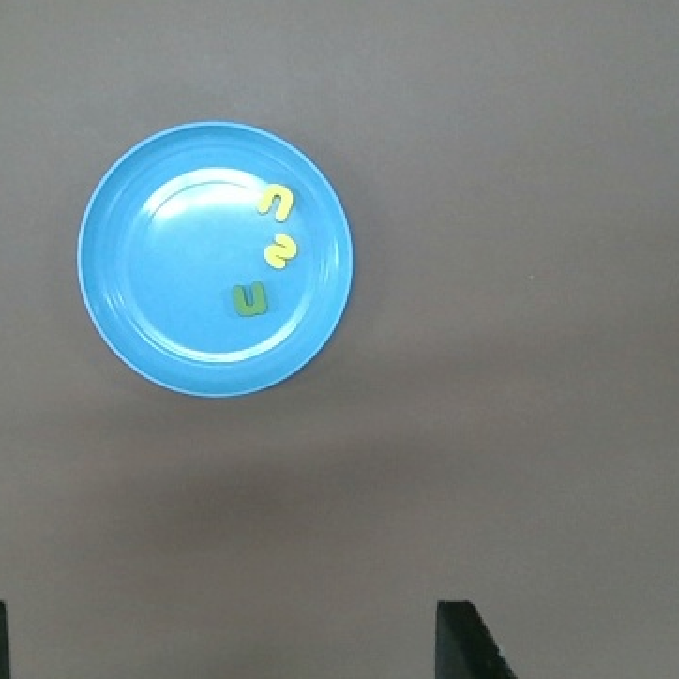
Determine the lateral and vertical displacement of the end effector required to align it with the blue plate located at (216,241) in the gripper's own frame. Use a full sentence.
Move 30 mm left and 104 mm up to align with the blue plate.
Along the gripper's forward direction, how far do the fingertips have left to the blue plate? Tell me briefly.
385 mm ahead.
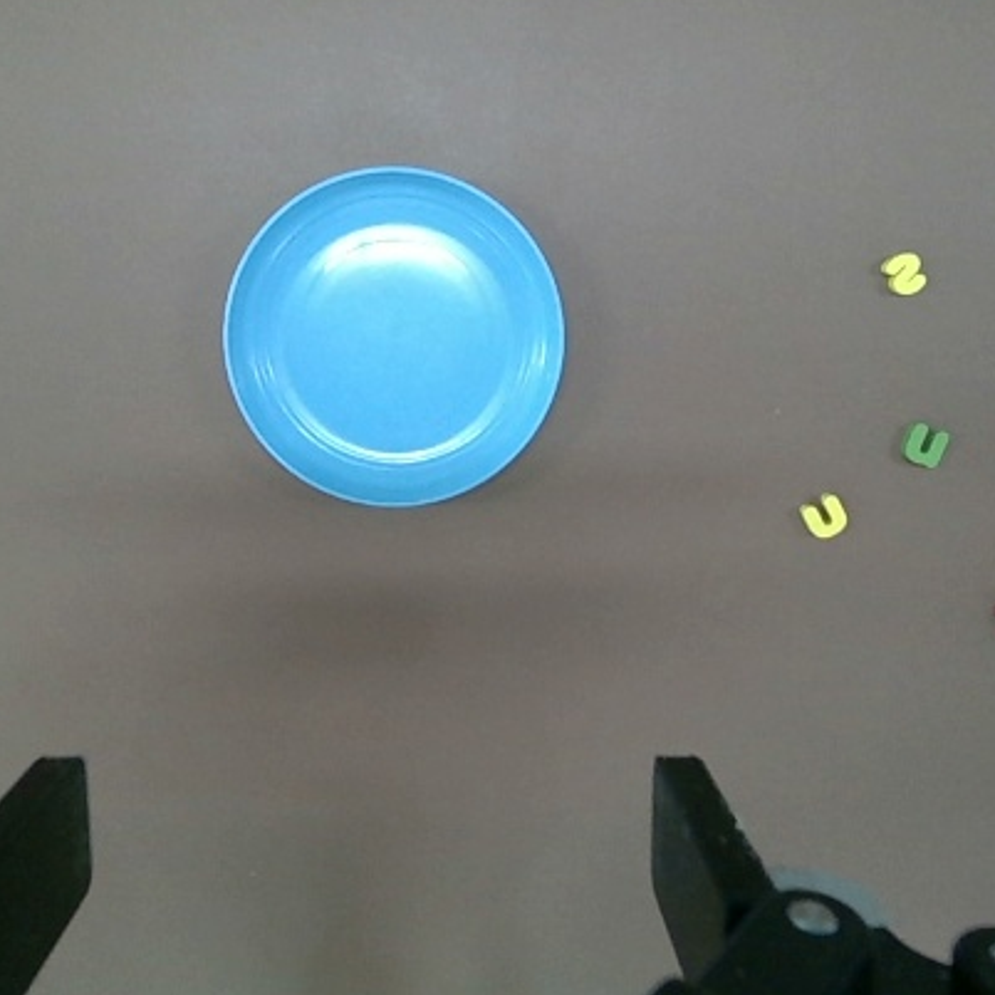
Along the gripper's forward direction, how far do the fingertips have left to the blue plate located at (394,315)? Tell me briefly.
418 mm ahead.
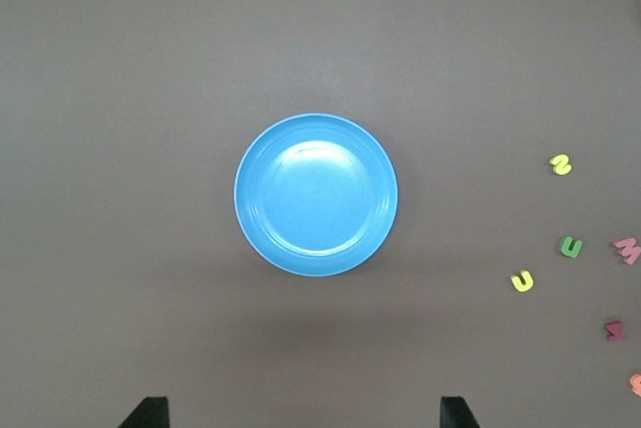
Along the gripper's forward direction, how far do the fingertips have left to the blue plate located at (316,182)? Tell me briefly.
418 mm ahead.
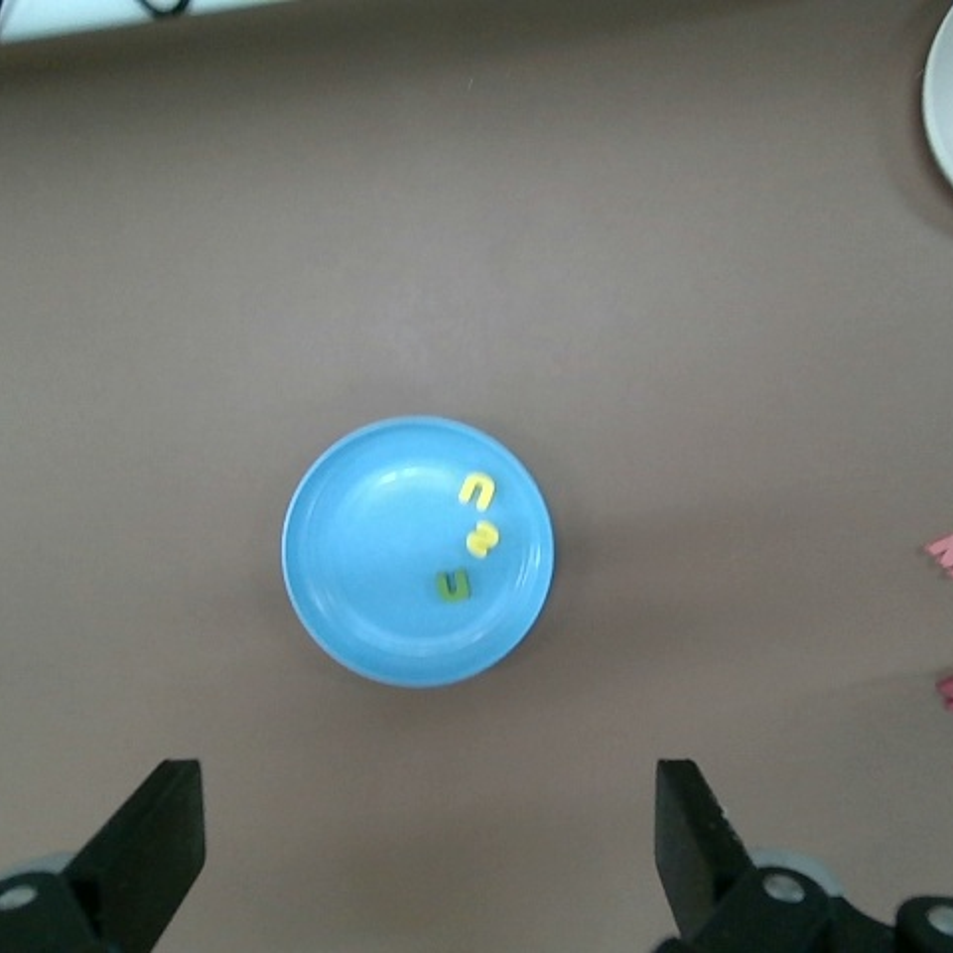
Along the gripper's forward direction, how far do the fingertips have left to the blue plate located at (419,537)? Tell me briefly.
415 mm ahead.
